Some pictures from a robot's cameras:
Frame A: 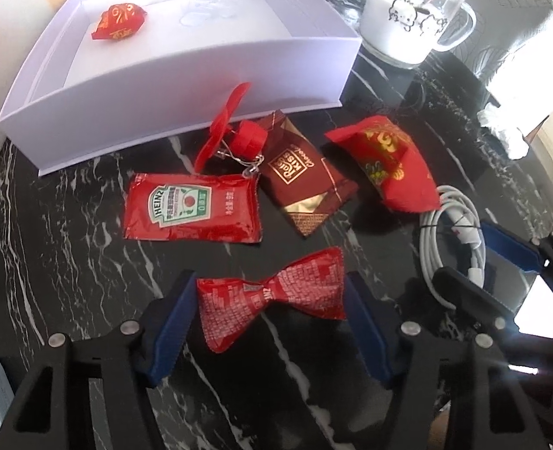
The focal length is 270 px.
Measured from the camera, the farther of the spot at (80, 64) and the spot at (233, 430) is the spot at (80, 64).
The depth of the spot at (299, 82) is 0.146 m.
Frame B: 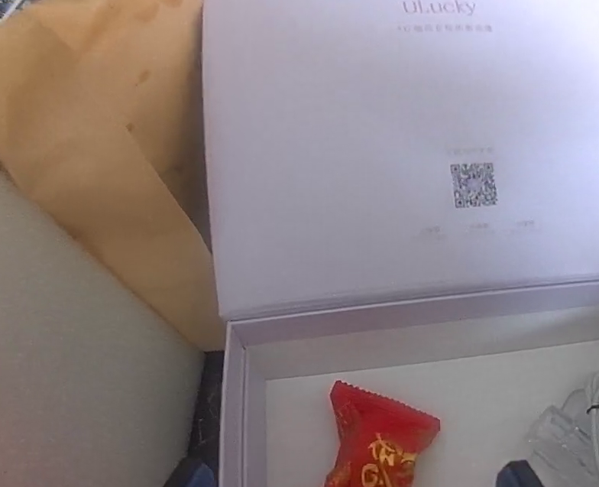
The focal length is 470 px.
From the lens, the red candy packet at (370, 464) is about 0.169 m away.
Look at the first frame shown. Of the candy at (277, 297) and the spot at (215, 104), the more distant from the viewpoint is the spot at (215, 104).
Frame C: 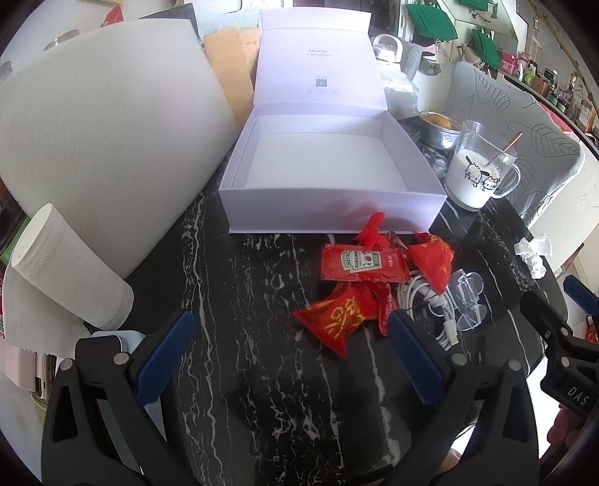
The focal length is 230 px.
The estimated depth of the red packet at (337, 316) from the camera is 0.156 m.
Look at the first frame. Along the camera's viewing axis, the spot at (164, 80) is 0.113 m out.
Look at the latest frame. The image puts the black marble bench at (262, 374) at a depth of 0.156 m.
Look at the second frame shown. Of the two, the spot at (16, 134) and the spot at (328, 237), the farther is the spot at (328, 237).
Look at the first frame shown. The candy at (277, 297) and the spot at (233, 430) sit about 0.076 m from each other.
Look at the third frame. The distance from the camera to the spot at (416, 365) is 0.071 m.
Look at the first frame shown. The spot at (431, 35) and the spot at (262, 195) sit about 0.203 m from each other.
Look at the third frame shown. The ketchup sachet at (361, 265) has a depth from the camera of 0.182 m.
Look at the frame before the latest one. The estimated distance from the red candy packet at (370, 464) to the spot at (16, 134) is 0.186 m.
